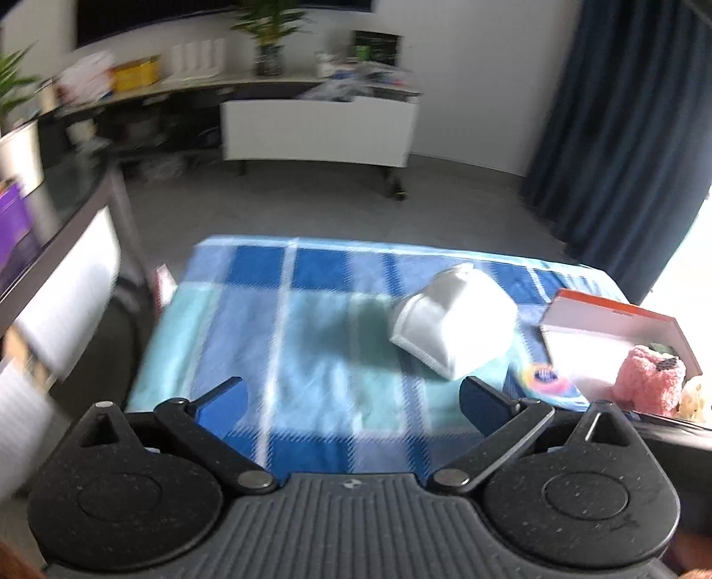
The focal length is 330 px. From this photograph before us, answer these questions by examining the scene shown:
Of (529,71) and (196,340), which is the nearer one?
(196,340)

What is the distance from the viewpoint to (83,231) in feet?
0.97

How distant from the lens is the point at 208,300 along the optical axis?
0.28 meters

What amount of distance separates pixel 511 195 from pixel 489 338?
150.9 cm

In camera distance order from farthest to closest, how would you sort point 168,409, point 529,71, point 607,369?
point 529,71 → point 607,369 → point 168,409

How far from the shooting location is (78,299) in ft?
1.16

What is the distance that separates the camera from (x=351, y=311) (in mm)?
295

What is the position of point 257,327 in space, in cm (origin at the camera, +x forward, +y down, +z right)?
(26.9, 2.0, -8.1)

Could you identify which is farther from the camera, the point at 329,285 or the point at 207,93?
the point at 207,93

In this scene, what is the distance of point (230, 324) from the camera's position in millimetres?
267

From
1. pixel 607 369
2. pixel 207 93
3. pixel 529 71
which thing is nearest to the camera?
pixel 607 369

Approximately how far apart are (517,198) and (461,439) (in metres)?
1.57

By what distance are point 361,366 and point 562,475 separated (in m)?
0.21

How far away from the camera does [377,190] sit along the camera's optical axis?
1.29m

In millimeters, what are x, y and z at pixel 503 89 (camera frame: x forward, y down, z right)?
(1199, -998, 699)

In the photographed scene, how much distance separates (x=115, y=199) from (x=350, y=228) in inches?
29.57

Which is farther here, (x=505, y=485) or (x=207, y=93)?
(x=207, y=93)

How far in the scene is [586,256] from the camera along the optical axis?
101.7 centimetres

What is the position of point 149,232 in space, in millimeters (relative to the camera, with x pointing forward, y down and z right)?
(978, -248, -710)

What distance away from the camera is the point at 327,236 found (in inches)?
40.96

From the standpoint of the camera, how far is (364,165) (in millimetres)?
1436

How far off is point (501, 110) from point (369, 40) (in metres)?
0.71

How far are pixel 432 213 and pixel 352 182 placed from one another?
35.6 centimetres
